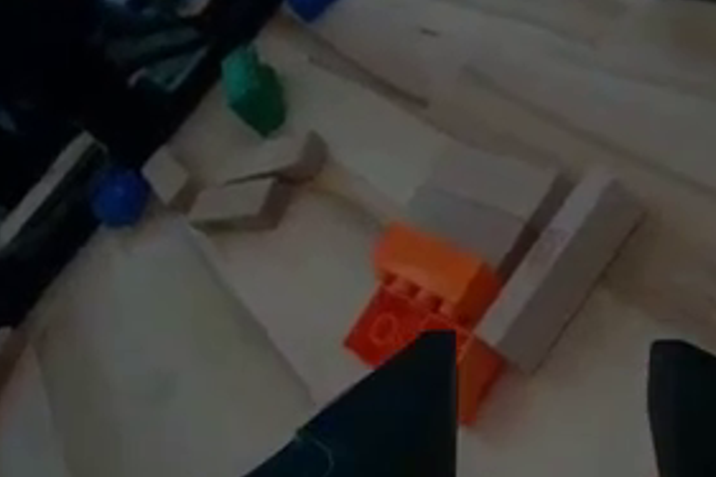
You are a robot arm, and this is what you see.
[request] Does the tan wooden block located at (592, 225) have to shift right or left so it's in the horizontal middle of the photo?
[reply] Left
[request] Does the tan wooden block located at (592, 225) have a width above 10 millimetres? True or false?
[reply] True
